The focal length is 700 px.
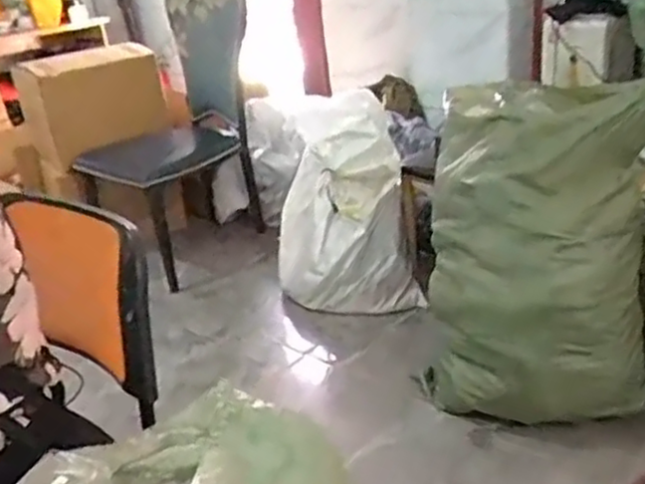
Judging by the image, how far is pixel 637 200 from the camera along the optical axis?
66.48 inches

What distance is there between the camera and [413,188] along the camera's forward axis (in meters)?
2.364

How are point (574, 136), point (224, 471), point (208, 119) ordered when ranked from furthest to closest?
point (208, 119), point (574, 136), point (224, 471)

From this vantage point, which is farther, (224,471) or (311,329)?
(311,329)

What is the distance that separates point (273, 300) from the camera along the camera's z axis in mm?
2595

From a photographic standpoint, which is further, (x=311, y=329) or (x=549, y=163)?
(x=311, y=329)

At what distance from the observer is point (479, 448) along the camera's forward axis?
169.2 cm

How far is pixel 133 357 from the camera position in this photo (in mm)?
1141

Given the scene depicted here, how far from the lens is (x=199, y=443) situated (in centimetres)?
79.1

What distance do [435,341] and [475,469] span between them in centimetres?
34.3

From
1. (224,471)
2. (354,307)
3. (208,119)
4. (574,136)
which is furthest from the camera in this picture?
(208,119)

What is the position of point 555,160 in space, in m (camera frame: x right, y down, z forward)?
(0.530, -0.184, 1.571)

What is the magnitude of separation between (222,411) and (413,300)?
1581 millimetres

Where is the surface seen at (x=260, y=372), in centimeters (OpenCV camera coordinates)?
(-18.9, 40.0, 216.7)

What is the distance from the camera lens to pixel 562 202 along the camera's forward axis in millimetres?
1616

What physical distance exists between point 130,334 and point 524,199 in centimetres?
90.8

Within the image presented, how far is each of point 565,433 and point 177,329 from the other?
4.645ft

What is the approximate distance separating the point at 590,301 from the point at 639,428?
1.068 feet

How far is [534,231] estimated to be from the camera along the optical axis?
1.532 meters

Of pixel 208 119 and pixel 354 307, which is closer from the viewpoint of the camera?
pixel 354 307

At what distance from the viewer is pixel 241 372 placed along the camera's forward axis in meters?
2.209

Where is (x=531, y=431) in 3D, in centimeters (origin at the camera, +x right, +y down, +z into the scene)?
(50.2, 45.7, 166.8)

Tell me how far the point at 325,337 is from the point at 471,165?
2.930ft
